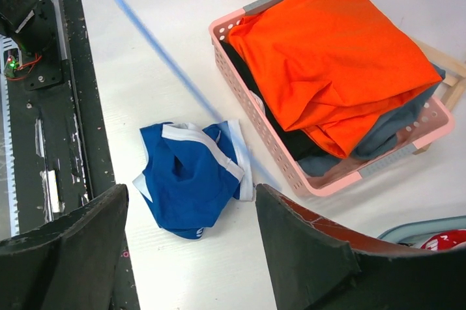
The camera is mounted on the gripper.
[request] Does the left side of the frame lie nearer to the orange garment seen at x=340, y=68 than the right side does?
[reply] no
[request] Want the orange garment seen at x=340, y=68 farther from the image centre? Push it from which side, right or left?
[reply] left
